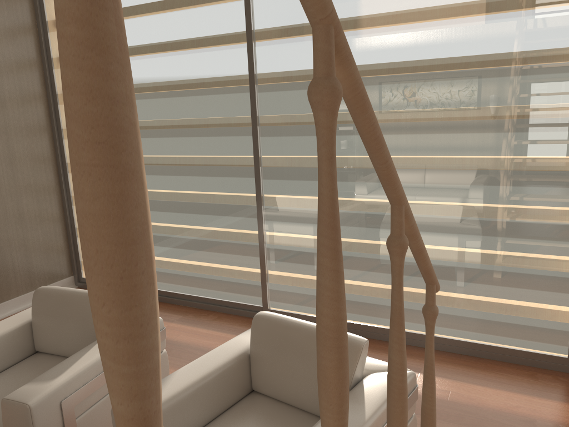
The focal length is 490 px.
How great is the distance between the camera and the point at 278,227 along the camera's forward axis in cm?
376

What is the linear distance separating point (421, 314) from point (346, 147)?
1.26 m

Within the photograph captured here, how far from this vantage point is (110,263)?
0.35m

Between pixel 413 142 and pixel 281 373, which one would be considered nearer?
pixel 281 373

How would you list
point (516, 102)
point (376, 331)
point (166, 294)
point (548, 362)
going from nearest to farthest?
point (516, 102), point (548, 362), point (376, 331), point (166, 294)

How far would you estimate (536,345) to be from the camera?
308cm

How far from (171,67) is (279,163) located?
1.21 metres

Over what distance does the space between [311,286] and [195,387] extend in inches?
70.5

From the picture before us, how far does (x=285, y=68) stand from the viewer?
346cm

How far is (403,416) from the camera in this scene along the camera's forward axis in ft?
4.01

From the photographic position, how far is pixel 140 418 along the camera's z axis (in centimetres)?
39

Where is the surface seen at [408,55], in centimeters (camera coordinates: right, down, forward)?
(77, -98, 307)

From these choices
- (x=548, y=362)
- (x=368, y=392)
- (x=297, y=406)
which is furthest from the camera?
(x=548, y=362)

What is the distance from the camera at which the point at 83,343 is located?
263 centimetres

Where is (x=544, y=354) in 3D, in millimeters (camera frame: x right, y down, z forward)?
(1623, 882, 3072)

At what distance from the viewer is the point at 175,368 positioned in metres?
3.30

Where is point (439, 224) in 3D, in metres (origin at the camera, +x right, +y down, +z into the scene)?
(1.01, 0.07, 3.20)

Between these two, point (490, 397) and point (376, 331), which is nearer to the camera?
point (490, 397)

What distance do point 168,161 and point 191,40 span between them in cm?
100

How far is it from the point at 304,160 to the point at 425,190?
87 cm

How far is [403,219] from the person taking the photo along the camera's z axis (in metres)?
1.13

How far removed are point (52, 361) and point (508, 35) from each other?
311cm
